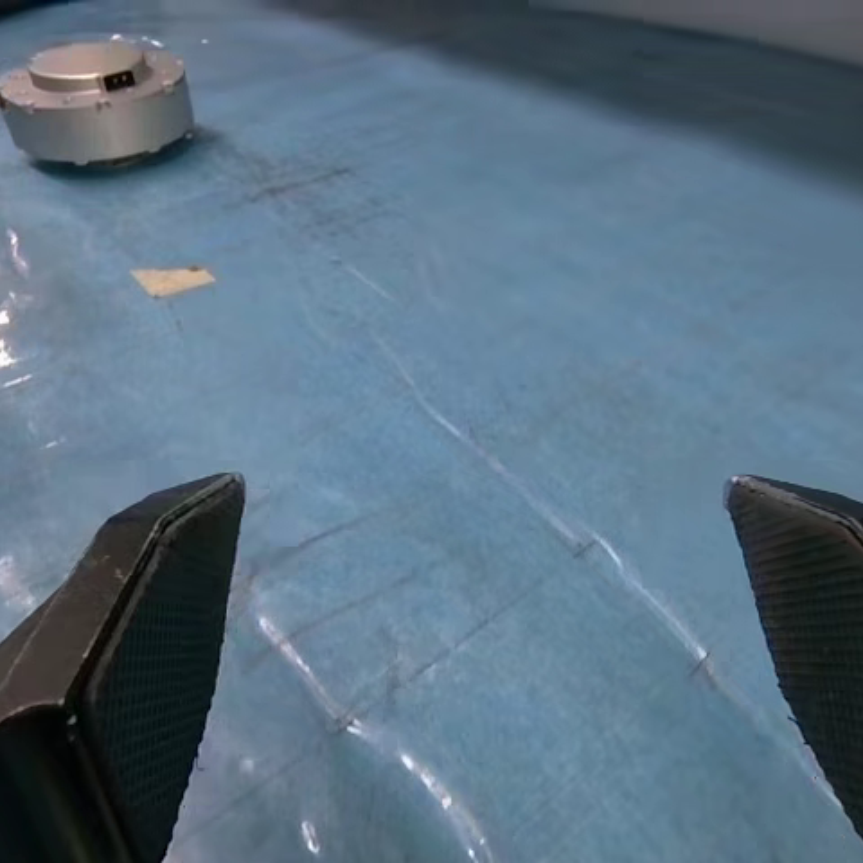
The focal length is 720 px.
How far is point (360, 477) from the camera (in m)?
0.195
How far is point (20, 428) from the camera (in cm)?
21.2
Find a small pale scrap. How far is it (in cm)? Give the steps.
Location: (159, 283)
Endpoints: (139, 283), (215, 279)
Apparent size = sqrt((215 - 139)^2 + (283 - 279)^2) = 76 px
Real size ≈ 2.9 cm
Depth = focal length * real size / apparent size = 720 * 2.9 / 76 = 27.5 cm
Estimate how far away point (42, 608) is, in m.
0.068
